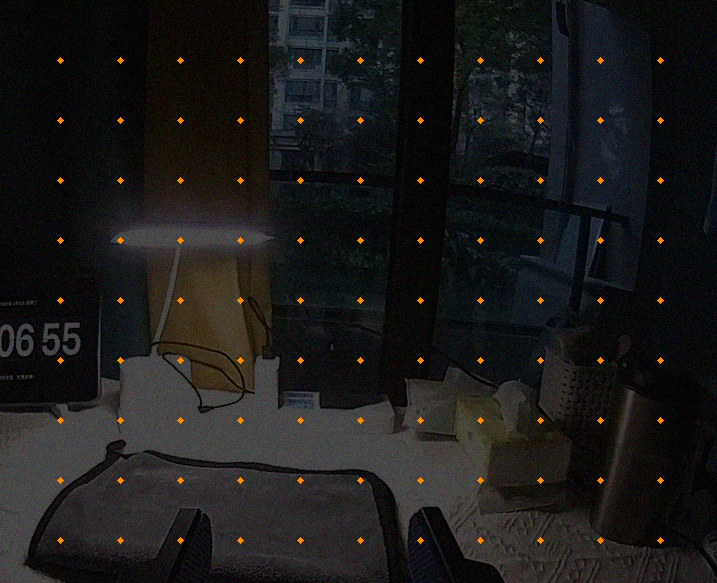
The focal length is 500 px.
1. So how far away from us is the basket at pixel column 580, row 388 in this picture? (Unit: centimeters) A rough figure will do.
About 57 centimetres from the camera.
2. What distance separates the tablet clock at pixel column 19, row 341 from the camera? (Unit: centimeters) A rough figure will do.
Around 56 centimetres.
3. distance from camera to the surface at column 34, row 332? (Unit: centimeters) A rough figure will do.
Depth: 58 centimetres.
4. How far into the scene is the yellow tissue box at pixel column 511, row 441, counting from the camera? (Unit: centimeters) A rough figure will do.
Somewhere near 45 centimetres.
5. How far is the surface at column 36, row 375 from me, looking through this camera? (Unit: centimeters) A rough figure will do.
Close to 56 centimetres.
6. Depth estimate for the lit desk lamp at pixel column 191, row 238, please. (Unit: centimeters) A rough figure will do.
About 46 centimetres.
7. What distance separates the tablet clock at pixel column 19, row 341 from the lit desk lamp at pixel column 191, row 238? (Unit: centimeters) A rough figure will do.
It comes to 33 centimetres.
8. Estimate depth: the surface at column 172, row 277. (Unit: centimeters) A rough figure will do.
Roughly 57 centimetres.
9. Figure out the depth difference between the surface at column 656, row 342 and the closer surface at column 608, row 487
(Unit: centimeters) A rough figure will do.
By about 168 centimetres.
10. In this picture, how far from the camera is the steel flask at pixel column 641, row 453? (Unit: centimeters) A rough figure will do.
About 38 centimetres.
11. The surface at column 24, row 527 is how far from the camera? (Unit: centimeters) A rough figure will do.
The surface at column 24, row 527 sits about 33 centimetres away.
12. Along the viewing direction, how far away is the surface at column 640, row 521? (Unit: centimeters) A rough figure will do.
Approximately 38 centimetres.
